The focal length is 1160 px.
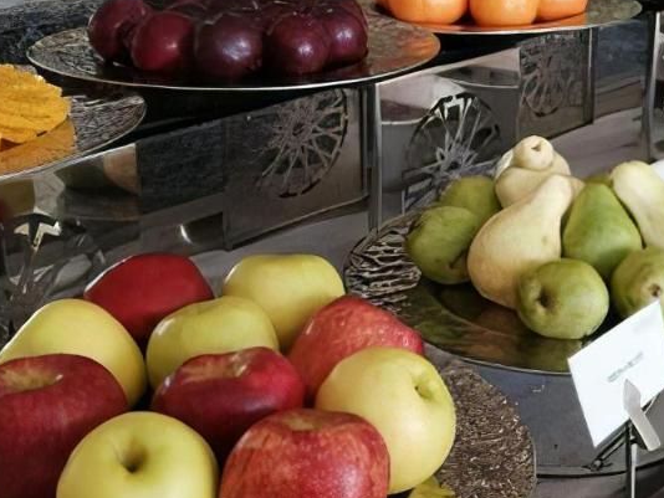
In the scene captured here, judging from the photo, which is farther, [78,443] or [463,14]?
[463,14]

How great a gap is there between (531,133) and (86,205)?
62cm

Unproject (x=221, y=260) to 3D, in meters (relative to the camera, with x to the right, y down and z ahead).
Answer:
(-0.09, 0.01, 0.96)

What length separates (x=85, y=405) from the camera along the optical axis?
17.6 inches

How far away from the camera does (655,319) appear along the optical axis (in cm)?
53

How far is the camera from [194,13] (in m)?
0.84

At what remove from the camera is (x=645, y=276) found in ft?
1.93

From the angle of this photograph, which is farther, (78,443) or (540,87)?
(540,87)

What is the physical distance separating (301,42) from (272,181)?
22cm

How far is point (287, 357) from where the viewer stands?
1.75 ft

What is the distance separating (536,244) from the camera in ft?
2.04

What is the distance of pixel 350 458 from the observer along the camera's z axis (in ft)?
1.32

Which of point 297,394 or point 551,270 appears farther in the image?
point 551,270

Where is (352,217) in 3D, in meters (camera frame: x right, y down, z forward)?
(0.02, -0.03, 1.05)

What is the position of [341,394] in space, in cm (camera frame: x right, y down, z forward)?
(0, 6, 45)

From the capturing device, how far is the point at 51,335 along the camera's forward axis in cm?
50

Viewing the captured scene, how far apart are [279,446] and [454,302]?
0.84 ft

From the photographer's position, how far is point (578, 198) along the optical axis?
64 centimetres

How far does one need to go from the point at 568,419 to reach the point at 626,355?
0.18 m

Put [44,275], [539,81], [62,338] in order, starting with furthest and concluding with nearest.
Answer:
[539,81]
[44,275]
[62,338]

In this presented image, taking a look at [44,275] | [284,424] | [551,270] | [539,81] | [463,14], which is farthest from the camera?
[539,81]

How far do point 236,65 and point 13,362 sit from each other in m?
0.37

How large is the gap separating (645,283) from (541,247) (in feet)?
0.21
